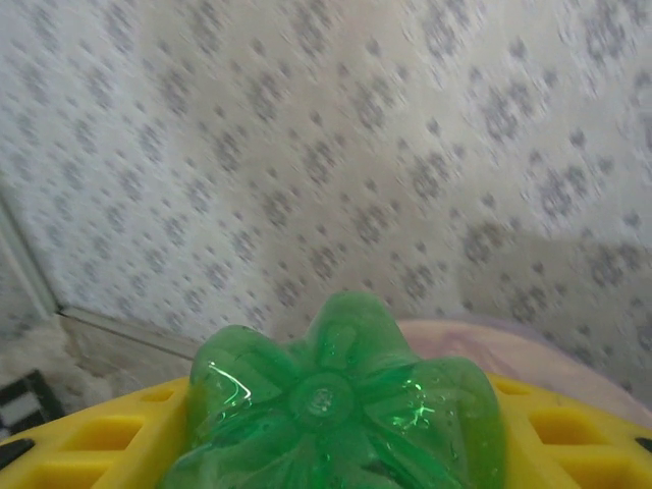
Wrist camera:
i need the depth for the point at (297, 127)
[centimetres] Return JSON. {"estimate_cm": 41.2}
whether the point at (313, 423) is farther from the viewer than the point at (107, 203)
Return JSON. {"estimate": false}
Judging by depth only, is the point at (39, 59) nearer to the viewer than the point at (593, 26)? Return JSON. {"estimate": false}
Depth estimate for the point at (245, 217), please. [centimetres] Return JSON. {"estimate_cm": 50.4}
What depth would a depth sensor at the camera report for the point at (207, 214) in centimetres? Return JSON. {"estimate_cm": 52.8}
